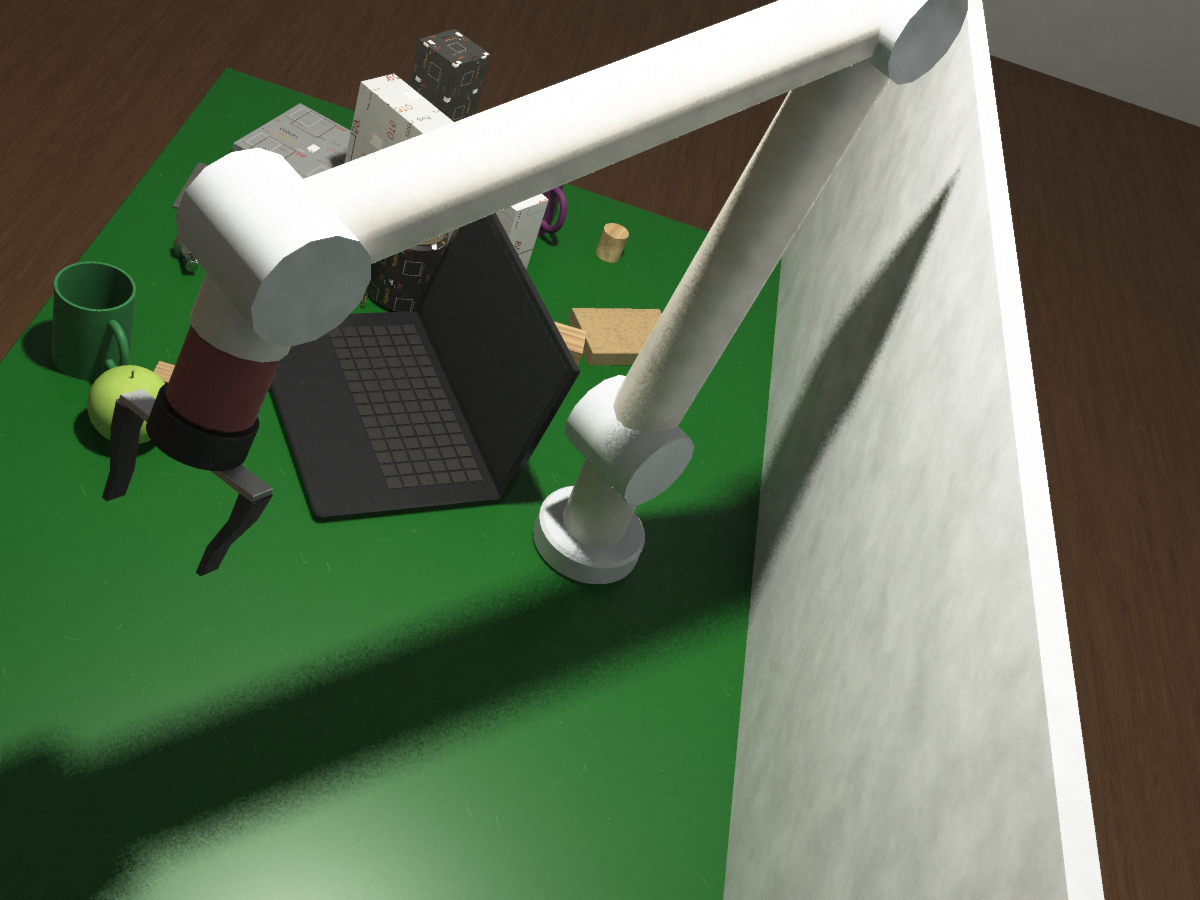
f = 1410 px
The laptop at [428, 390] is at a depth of 166 cm.
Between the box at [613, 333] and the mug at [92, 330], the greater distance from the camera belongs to the box.
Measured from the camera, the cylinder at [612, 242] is 195 cm away.
